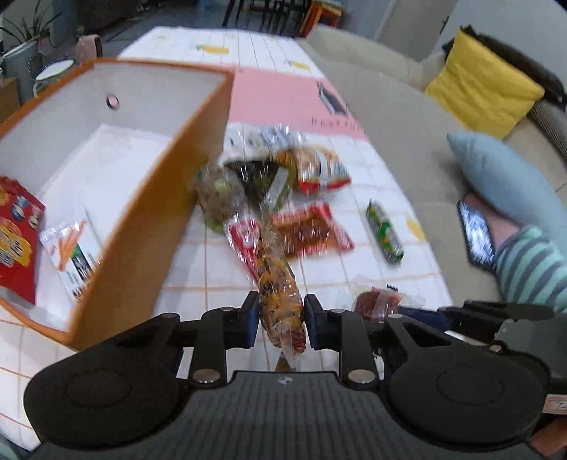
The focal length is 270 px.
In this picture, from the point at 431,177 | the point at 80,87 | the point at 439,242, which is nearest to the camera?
the point at 80,87

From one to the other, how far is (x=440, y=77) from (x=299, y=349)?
1215 mm

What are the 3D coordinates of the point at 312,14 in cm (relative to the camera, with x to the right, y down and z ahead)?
(27.4, -225.1, 196.0)

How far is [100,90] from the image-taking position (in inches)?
10.00

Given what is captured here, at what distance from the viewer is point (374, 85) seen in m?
0.693

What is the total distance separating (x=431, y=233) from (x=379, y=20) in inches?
99.75

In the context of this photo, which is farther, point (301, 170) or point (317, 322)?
point (301, 170)

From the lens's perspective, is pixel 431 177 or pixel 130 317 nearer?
pixel 130 317

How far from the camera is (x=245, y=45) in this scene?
0.651 meters

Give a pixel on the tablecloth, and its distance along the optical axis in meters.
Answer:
[354, 269], 0.281 meters

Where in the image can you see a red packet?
(16, 241)

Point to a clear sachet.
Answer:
(71, 248)

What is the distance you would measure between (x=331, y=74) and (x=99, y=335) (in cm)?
79.7

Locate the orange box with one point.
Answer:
(142, 226)

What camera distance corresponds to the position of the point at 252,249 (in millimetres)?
241

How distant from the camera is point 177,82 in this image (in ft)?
0.839

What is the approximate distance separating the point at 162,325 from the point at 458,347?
0.099m

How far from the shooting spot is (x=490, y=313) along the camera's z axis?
0.147 m

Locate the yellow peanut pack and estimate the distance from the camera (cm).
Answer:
(280,301), 12.8 cm

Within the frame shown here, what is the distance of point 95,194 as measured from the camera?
9.51 inches

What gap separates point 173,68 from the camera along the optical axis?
241 millimetres

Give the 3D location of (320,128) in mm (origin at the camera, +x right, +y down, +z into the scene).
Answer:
(62, -188, 430)
